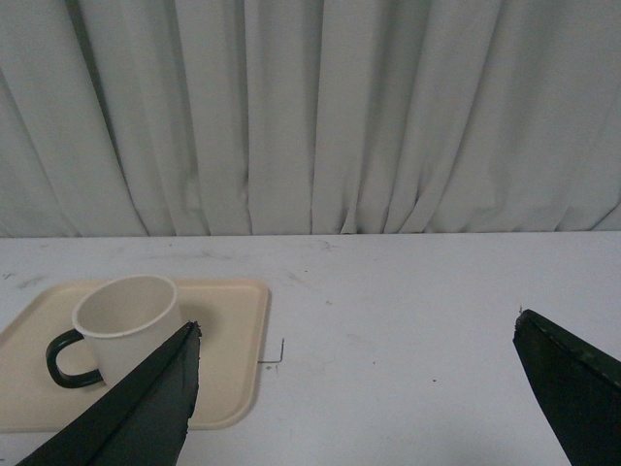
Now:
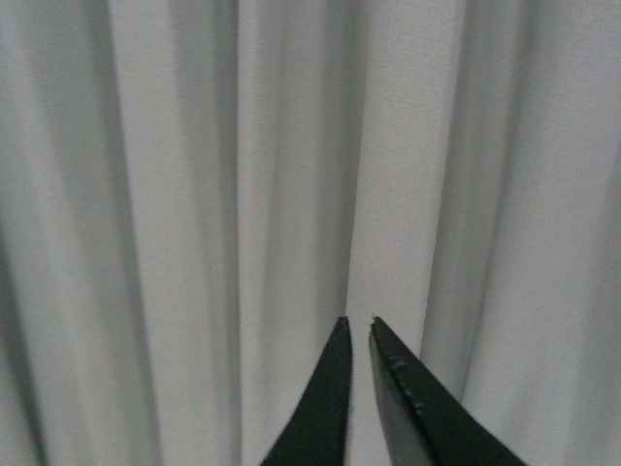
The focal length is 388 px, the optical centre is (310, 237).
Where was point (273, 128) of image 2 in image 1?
out of view
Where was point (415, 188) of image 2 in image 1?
out of view
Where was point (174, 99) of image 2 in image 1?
out of view
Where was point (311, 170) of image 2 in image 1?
out of view
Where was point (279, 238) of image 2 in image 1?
out of view
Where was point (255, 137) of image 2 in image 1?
out of view
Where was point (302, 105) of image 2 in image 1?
out of view
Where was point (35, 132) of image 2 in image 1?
out of view
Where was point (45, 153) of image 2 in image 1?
out of view
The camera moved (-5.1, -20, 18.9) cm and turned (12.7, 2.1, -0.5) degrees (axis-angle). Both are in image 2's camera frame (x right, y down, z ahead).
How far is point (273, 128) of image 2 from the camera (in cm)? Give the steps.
Match in image 1: out of view, so can't triangulate
Depth by eye ≈ 27.6 cm
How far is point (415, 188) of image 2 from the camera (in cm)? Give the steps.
Match in image 1: out of view, so can't triangulate
Depth by eye ≈ 28.6 cm
